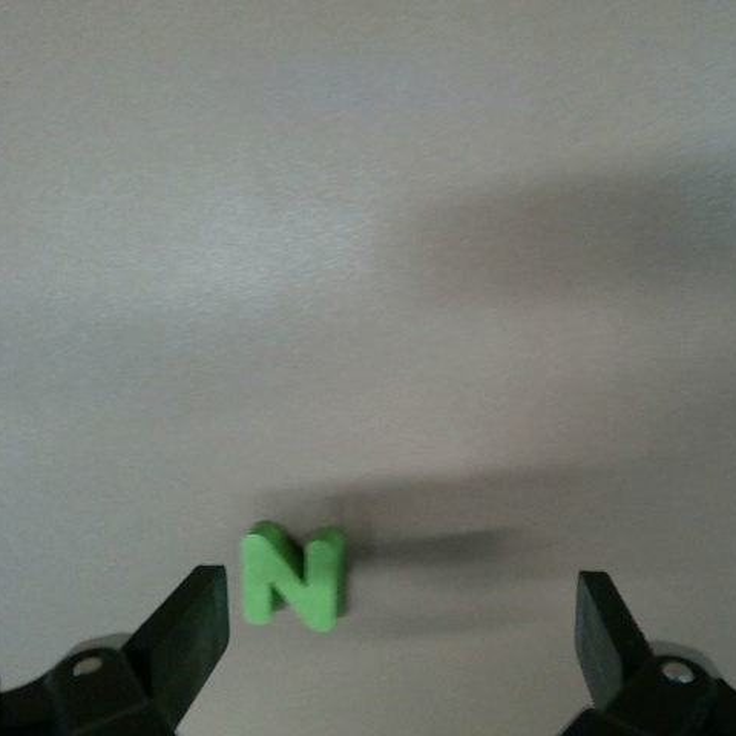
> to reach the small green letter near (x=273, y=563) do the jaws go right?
Nope.
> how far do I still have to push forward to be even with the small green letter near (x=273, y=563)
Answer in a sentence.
Projected onto the approach axis, the distance from the fingertips to the small green letter near (x=273, y=563) comes to 0.7in.
